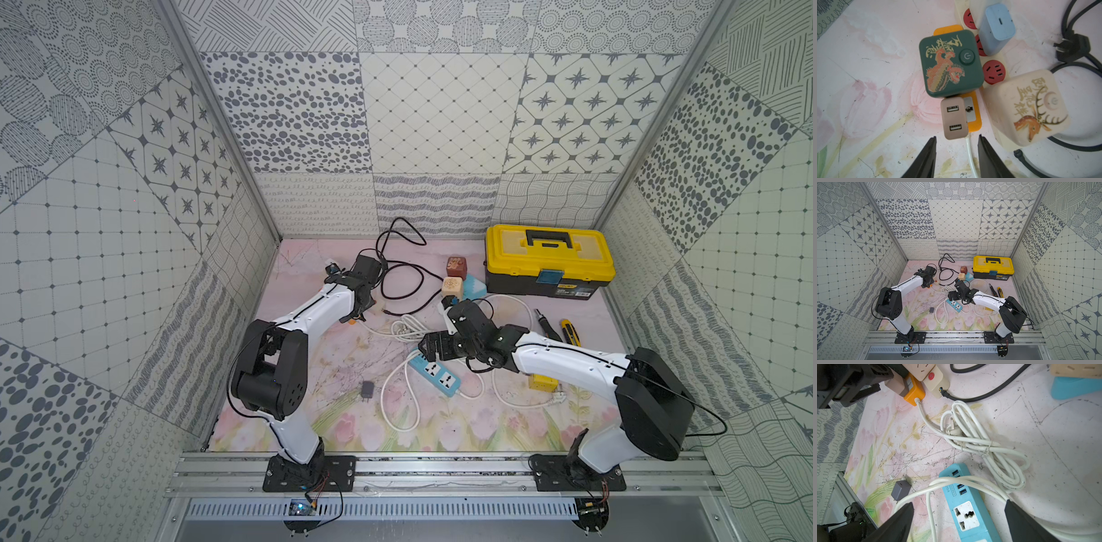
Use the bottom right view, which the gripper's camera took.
> how far in front of the tool tip is the blue power strip @ (966, 515), along the approach
Tell me briefly.
Approx. 3.7 cm.
> What's the left-right and up-down distance between where the gripper is pointing and the blue power strip @ (966, 515)? Answer in a sentence.
Move 1.3 cm to the right and 7.0 cm down.
